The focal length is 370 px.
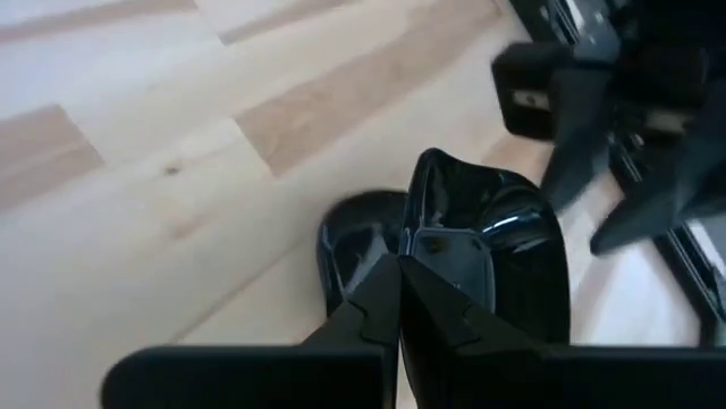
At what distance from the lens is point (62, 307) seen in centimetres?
16.8

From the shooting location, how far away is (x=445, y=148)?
33.1 centimetres

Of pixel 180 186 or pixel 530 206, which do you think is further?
pixel 180 186

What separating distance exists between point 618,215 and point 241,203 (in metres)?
0.196

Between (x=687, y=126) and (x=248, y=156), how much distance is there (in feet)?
0.757

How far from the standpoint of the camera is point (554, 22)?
458 millimetres

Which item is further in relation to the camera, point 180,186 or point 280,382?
point 180,186

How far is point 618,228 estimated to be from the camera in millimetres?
158

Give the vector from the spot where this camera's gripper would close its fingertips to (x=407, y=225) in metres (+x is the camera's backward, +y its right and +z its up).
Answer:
(-0.025, 0.006, 0.012)

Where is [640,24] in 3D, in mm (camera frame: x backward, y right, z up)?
(-188, 143, 94)

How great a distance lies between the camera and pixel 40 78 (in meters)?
0.185

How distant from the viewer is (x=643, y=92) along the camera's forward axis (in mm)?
185

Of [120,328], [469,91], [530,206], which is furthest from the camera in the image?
[469,91]

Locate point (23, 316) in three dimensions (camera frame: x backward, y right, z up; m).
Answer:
(-0.161, -0.149, -0.048)

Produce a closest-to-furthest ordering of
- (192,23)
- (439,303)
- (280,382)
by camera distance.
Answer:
(280,382) → (439,303) → (192,23)

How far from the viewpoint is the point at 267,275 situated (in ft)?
0.725

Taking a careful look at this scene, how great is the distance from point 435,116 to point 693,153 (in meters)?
0.202

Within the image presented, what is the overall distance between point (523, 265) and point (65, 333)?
0.670 feet

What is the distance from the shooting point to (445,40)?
0.371m

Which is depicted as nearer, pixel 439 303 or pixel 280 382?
pixel 280 382

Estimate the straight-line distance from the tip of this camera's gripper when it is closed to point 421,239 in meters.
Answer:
0.029

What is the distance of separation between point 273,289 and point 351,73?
7.01 inches

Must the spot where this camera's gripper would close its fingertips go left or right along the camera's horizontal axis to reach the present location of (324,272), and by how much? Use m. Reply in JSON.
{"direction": "left", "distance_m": 0.034}

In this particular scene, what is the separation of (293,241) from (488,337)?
0.611ft

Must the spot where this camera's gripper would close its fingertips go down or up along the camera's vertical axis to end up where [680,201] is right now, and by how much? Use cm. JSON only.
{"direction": "up", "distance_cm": 2.0}

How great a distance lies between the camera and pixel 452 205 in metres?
0.143

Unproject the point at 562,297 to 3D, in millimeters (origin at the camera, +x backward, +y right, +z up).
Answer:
(-152, 82, -38)
